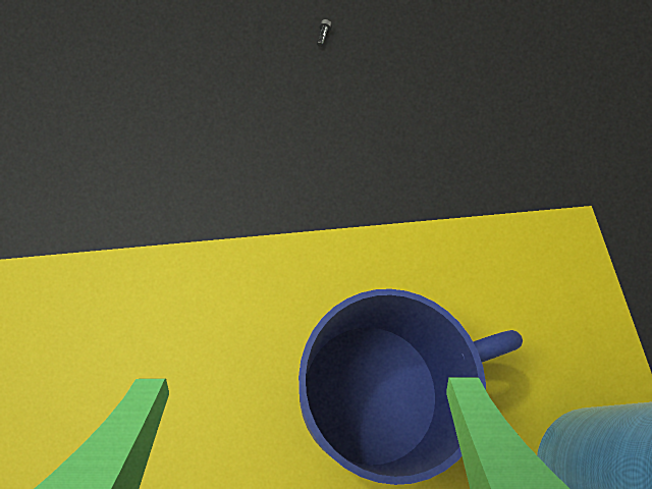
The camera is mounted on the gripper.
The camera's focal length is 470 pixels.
By my estimate, the mug at column 390, row 383 is 280 mm from the camera.
By my estimate, the bolt at column 324, row 31 is 375 mm from the camera.
By my estimate, the spot at column 136, row 146 is 336 mm from the camera.
By my estimate, the spot at column 312, row 68 is 369 mm from the camera.
By my estimate, the spot at column 571, row 302 is 308 mm from the camera.
